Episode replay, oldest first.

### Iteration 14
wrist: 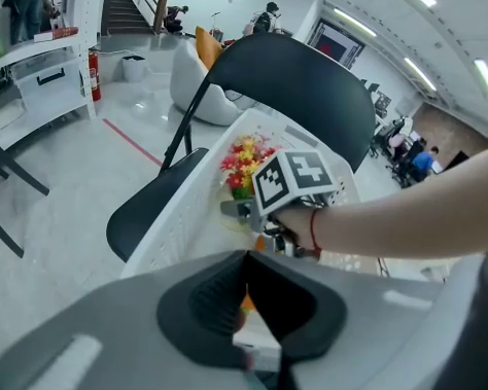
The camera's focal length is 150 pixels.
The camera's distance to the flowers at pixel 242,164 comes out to 25.4 centimetres.
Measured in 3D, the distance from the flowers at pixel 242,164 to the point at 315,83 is 26.5 centimetres.

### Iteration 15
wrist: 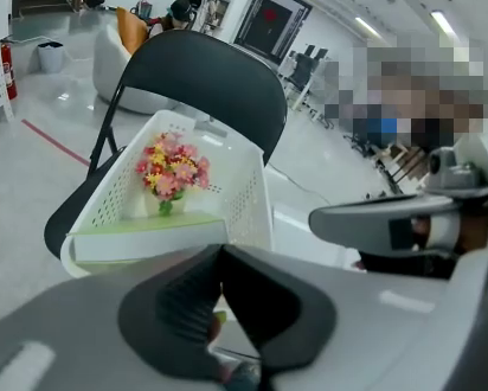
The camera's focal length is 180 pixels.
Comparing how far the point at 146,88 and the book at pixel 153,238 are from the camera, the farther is the point at 146,88.
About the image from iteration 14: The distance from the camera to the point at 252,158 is 25.7 centimetres.
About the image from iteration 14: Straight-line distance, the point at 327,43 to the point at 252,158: 705.8 centimetres.
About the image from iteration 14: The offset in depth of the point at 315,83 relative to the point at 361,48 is -279.5 centimetres.
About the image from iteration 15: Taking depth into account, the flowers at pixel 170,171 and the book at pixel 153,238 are 17.4 centimetres apart.
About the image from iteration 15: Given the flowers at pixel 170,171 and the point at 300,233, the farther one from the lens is the point at 300,233.
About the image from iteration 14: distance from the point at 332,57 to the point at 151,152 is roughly 683.9 centimetres
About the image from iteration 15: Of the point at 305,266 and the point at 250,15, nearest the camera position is the point at 305,266.
